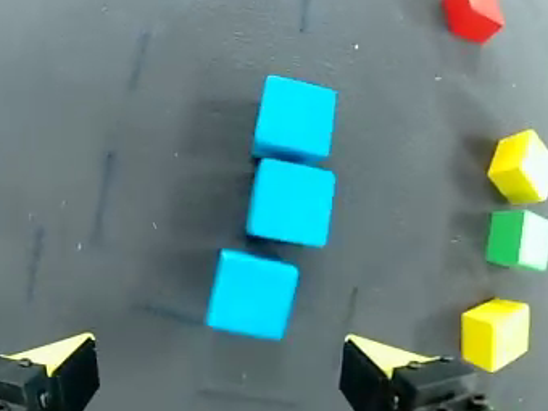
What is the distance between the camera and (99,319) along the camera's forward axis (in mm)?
145

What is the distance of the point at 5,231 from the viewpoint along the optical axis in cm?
14.1

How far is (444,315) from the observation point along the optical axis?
168mm

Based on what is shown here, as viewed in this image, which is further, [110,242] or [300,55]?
[300,55]

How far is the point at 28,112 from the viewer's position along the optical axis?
147 millimetres

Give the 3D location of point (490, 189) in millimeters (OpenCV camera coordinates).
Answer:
(136, -11, 179)

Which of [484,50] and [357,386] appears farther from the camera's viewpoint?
[484,50]

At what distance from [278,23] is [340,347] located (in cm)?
17.5

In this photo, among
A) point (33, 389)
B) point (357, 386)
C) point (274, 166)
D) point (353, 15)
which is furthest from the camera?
point (353, 15)

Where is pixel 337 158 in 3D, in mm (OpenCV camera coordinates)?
(32, -23, 167)

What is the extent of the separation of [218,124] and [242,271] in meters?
0.074

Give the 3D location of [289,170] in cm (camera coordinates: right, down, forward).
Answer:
(0.6, -1.4, 13.2)

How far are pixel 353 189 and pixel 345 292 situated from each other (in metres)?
0.051

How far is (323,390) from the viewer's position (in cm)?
15.6

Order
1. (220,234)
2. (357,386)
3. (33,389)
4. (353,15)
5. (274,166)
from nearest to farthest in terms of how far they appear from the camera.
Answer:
(33,389) → (357,386) → (274,166) → (220,234) → (353,15)

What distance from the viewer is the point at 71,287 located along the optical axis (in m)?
0.144

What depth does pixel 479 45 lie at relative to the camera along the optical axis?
190 mm

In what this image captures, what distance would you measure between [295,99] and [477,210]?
0.421 feet

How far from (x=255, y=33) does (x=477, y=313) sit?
19.8 cm

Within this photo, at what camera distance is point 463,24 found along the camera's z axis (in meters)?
0.175

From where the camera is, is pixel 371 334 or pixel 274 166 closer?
pixel 274 166

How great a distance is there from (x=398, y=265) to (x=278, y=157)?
0.085m

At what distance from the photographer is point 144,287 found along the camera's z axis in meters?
0.149
